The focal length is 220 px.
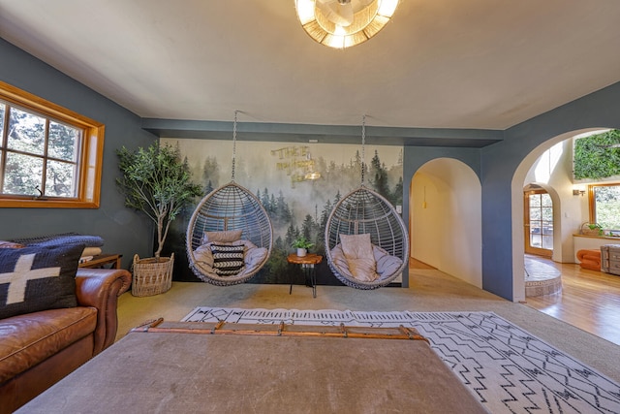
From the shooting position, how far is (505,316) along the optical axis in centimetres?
250

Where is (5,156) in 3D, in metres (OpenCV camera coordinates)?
(-2.56, -0.42, 1.87)

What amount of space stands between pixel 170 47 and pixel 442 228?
5.01 m

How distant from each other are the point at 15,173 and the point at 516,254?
18.0ft

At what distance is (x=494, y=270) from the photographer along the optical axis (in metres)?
3.22

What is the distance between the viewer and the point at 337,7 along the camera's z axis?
113cm

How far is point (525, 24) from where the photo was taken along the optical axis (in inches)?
57.4

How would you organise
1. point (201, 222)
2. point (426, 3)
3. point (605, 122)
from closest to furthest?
point (426, 3), point (605, 122), point (201, 222)

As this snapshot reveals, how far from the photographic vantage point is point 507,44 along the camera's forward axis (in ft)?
5.33

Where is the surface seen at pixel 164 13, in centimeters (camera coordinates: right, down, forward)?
(-95, -126, 145)

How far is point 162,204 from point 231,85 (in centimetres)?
180

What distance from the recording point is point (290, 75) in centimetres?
208

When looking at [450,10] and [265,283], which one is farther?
[265,283]

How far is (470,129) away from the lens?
3191mm

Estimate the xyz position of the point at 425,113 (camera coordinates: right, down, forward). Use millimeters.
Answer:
(1447, -1162, 2787)

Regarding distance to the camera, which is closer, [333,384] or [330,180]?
[333,384]

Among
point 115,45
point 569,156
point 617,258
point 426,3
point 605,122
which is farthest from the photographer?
point 569,156

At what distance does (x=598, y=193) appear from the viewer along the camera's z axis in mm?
5320

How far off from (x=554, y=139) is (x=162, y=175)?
4780mm

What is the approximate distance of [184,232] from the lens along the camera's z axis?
11.5 ft

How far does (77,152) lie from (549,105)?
17.2 ft

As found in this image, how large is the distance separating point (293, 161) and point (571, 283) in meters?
5.07

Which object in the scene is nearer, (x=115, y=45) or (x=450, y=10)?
(x=450, y=10)
